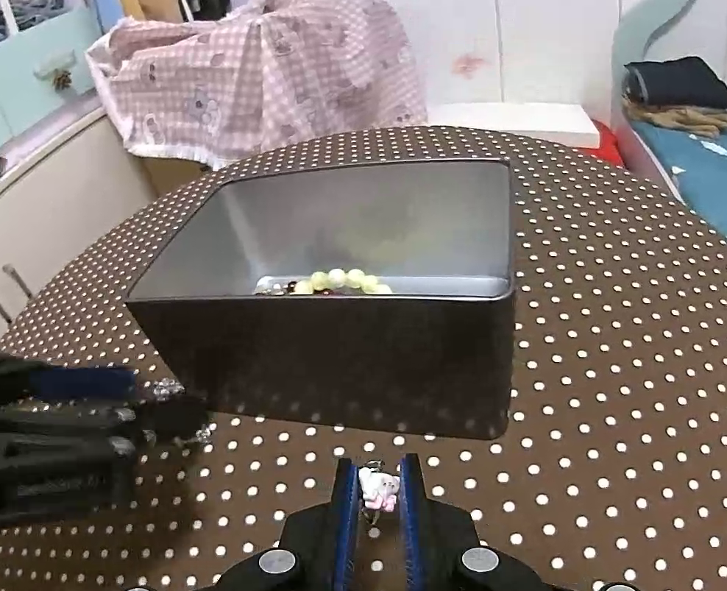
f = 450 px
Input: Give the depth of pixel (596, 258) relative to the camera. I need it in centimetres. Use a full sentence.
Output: From where the picture was taken, pixel (596, 258) is about 22.9 cm away.
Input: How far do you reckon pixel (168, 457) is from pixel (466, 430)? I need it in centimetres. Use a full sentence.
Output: The straight-line distance between pixel (168, 457) and pixel (466, 430) is 13.2 cm.
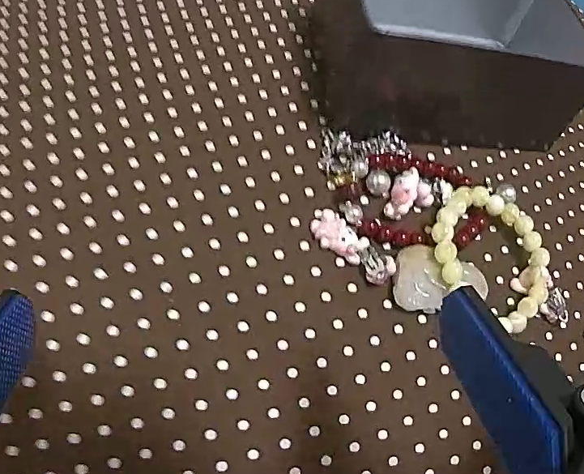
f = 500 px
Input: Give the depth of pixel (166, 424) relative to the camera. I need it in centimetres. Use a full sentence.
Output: From where the picture was taken, pixel (166, 424) is about 16.7 cm away.
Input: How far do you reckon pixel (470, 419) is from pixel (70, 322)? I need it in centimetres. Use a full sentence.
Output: The straight-line distance between pixel (470, 419) and pixel (70, 322) is 16.3 cm.
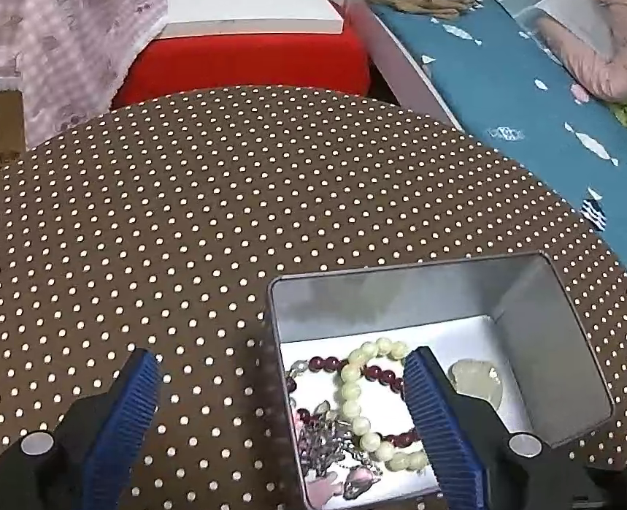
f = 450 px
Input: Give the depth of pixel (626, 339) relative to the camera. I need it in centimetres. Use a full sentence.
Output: From where the picture was taken, pixel (626, 339) is about 27.2 cm away.
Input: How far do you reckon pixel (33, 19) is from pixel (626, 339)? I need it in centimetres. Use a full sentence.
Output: The straight-line distance between pixel (33, 19) and pixel (626, 339) is 83.0 cm.
